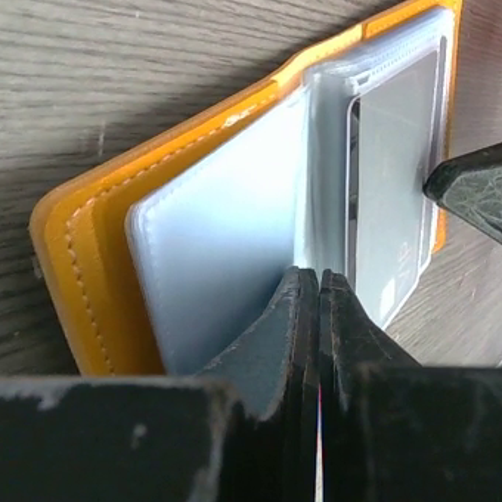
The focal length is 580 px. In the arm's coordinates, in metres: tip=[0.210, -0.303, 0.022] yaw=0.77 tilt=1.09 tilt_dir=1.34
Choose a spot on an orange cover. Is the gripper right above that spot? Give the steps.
Orange cover: pixel (77, 226)
Spot straight below the gripper: (281, 276)
Offset right in the picture ≈ -0.061 m
Offset up in the picture ≈ 0.037 m
Picture right, in the arm's axes = (cos(yaw), sin(yaw)) = (cos(0.77), sin(0.77)) = (0.718, 0.696)
Picture up, in the arm's axes = (-sin(yaw), cos(yaw)) = (-0.696, 0.718)
Move = offset right * picture right + offset up * picture up = -0.061 * (0.718, 0.696) + 0.037 * (-0.696, 0.718) = (-0.070, -0.016) m
Goal = tip + move = (0.210, -0.303) + (-0.070, -0.016) = (0.140, -0.319) m
Length of the move = sqrt((-0.070)^2 + (-0.016)^2) = 0.072 m
Lined up (within 0.02 m)? 0.072 >= 0.02, so no
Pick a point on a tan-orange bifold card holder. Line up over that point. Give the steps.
Tan-orange bifold card holder: pixel (161, 245)
Spot straight below the gripper: (281, 276)
Offset right in the picture ≈ -0.049 m
Offset up in the picture ≈ 0.031 m
Picture right, in the arm's axes = (cos(yaw), sin(yaw)) = (cos(0.77), sin(0.77)) = (0.718, 0.696)
Picture up, in the arm's axes = (-sin(yaw), cos(yaw)) = (-0.696, 0.718)
Move = offset right * picture right + offset up * picture up = -0.049 * (0.718, 0.696) + 0.031 * (-0.696, 0.718) = (-0.057, -0.012) m
Goal = tip + move = (0.210, -0.303) + (-0.057, -0.012) = (0.153, -0.315) m
Length of the move = sqrt((-0.057)^2 + (-0.012)^2) = 0.058 m
Lined up before moving (within 0.02 m)? 0.058 >= 0.02, so no
